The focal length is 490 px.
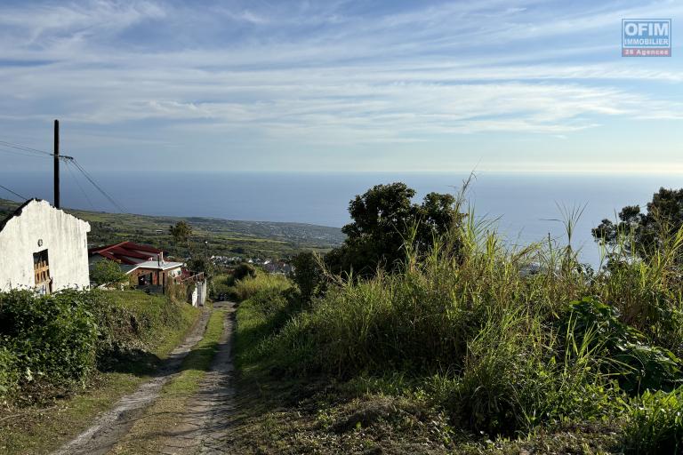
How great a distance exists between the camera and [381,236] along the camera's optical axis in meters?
14.5

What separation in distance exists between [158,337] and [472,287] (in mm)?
14058

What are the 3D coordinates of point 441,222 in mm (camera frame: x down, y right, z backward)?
(-147, 3002, -14586)

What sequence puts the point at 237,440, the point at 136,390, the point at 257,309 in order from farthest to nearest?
1. the point at 257,309
2. the point at 136,390
3. the point at 237,440

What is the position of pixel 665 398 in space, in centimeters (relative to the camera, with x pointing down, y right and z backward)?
(129, 245, -368)

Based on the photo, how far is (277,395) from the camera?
6.91 m

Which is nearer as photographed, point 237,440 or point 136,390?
point 237,440

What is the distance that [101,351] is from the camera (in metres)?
11.8

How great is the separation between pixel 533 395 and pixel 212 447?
3480 millimetres

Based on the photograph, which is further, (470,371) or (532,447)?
(470,371)

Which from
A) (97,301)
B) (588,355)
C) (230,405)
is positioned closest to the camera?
(588,355)

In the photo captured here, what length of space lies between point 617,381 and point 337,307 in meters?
4.04

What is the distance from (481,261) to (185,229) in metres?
45.6

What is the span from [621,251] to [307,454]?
4722mm

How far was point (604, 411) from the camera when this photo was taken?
165 inches

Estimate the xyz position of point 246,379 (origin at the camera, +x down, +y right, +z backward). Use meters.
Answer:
(3.03, -1.90, -9.73)

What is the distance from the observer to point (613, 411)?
411 cm

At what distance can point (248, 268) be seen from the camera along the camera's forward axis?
46.4 meters

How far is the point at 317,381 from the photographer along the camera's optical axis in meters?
6.73

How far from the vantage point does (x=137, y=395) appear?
31.7ft

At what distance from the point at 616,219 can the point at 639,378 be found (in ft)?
7.95

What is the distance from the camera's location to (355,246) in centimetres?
1498

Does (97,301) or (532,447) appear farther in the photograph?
(97,301)
